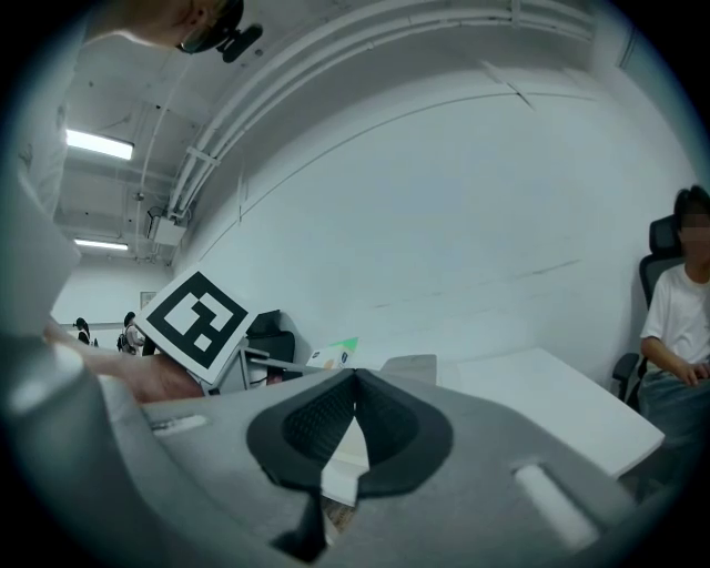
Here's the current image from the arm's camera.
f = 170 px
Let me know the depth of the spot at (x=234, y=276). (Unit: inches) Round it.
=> Approx. 55in.
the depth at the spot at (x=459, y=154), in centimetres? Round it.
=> Approx. 61cm.
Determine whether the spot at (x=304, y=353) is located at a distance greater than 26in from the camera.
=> Yes.
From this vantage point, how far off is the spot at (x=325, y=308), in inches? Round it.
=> Approx. 36in.
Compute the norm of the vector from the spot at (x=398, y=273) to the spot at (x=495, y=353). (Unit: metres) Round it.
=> Approx. 0.54m.
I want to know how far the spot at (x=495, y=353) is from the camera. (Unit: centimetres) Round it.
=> Approx. 54cm.
